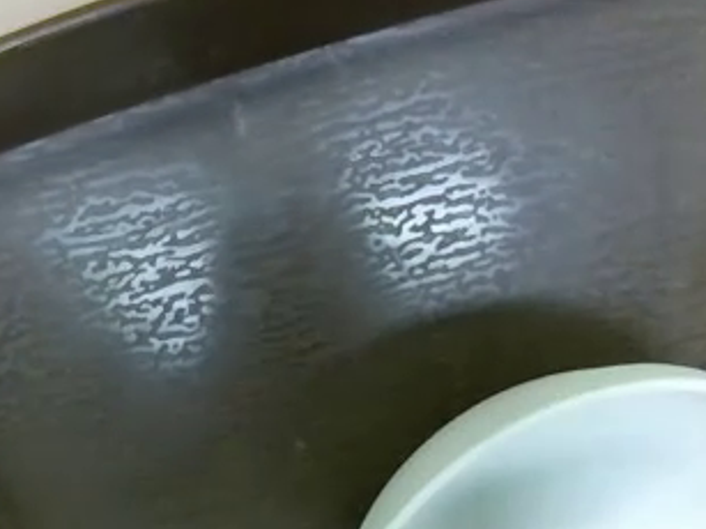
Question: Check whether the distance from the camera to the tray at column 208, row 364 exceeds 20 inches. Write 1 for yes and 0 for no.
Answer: 0

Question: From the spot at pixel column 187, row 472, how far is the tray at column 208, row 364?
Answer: 1.0 inches

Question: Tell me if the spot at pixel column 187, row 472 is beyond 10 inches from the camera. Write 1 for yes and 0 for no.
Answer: 0

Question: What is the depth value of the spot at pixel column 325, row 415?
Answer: 7.1 inches

